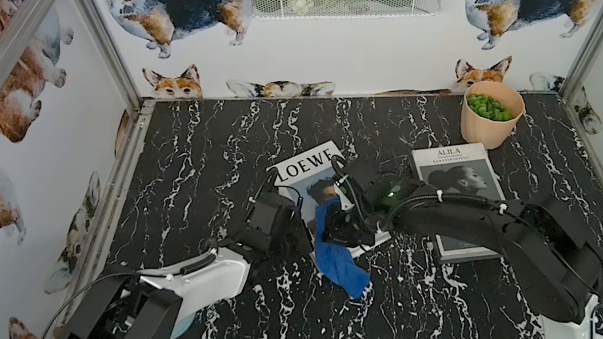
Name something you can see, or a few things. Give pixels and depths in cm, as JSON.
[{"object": "peach plant pot", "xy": [491, 111], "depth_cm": 105.7}, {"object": "green succulent plant", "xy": [489, 107], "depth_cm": 106.2}]
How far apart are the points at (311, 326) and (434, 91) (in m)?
0.729
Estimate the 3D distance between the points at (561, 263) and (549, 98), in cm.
83.7
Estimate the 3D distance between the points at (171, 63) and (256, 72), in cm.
22.0
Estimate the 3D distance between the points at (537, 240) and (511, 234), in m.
0.028
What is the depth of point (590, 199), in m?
1.033
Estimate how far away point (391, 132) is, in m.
1.175
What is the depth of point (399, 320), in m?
0.867
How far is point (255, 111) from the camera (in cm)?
121.9
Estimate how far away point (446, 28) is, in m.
1.121
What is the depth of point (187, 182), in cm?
107.9
